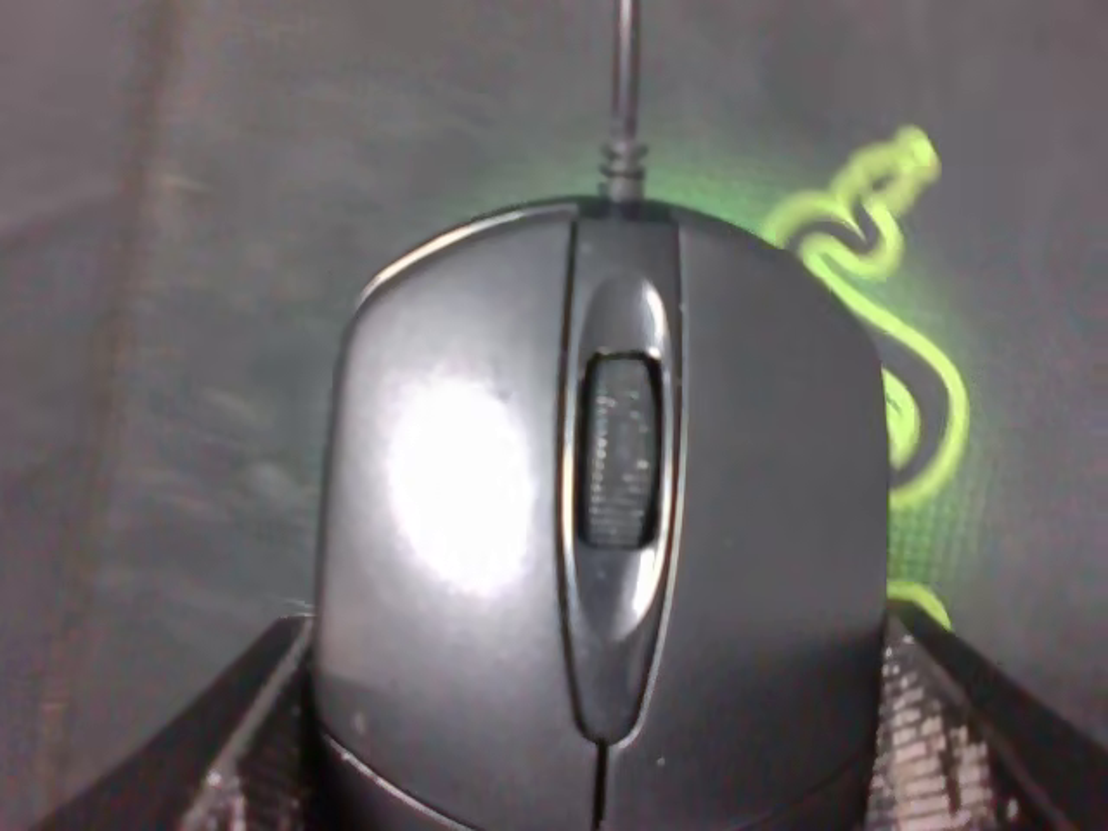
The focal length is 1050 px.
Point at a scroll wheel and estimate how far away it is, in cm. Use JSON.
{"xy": [617, 485], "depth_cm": 10.0}
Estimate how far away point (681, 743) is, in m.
0.098
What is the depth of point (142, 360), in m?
0.226
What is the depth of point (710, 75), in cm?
23.0
